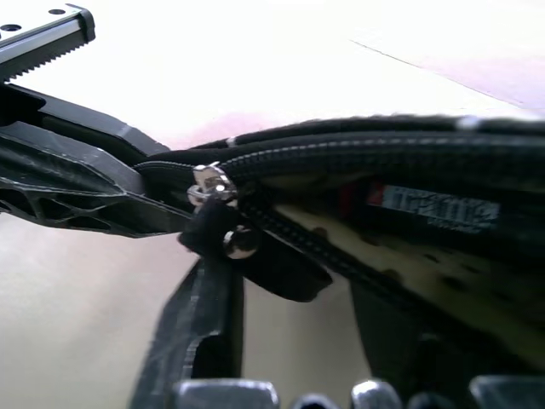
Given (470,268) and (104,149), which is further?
(104,149)

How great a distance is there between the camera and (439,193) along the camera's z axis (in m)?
0.065

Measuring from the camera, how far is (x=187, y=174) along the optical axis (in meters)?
0.080

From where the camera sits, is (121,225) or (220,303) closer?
(220,303)

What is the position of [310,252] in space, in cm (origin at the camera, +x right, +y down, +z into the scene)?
(0.9, 1.0, 6.9)

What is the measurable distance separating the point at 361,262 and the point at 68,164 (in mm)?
74

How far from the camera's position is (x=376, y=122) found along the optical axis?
6.3 centimetres

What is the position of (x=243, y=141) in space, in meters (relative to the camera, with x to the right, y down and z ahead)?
(-0.005, -0.014, 0.073)

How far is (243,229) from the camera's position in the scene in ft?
0.232

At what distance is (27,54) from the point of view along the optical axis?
0.304 ft

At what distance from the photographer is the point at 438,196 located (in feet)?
0.215

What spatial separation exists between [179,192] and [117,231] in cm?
2.4

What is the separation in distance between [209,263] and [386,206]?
38mm

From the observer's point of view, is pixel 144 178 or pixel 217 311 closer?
pixel 217 311

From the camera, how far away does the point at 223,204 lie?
0.230 ft

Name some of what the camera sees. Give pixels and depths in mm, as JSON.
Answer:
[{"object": "shiny metal zipper slider", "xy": [211, 182], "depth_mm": 71}]

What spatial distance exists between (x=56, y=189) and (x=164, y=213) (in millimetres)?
28

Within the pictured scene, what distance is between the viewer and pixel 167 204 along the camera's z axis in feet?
0.284
